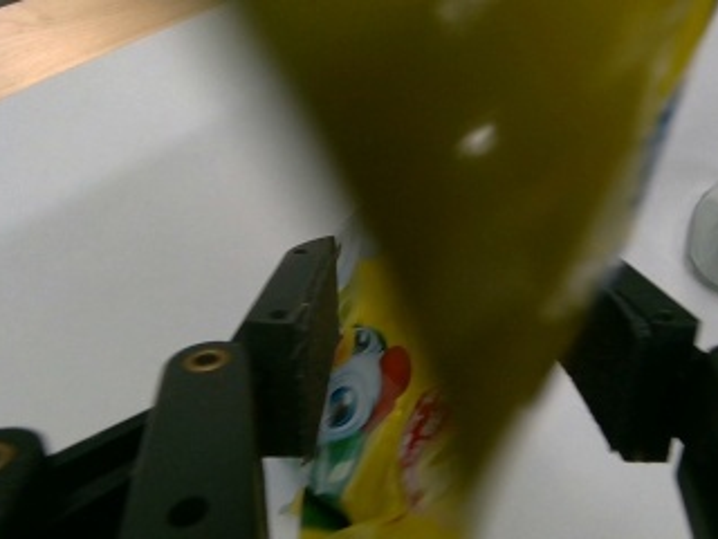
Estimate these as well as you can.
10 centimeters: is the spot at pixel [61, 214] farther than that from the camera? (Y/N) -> Y
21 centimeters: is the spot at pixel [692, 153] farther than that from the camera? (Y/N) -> Y
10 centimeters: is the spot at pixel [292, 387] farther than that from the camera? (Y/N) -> N
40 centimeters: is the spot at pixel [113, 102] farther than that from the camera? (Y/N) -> N
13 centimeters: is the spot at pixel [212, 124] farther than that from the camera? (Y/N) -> Y
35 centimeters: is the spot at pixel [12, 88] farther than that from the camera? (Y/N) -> N
